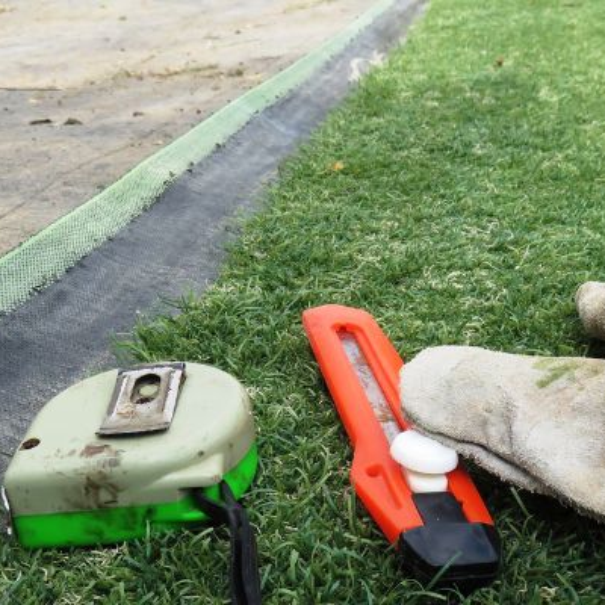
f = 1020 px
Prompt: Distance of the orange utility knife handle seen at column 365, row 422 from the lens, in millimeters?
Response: Around 314 mm.

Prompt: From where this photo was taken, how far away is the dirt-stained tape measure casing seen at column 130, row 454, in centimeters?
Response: Around 27.7 cm.

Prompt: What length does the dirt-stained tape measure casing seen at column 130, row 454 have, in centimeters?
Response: Around 7.2 cm.

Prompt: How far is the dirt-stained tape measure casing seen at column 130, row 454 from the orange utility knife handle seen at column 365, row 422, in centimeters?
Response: Around 7.5 cm.

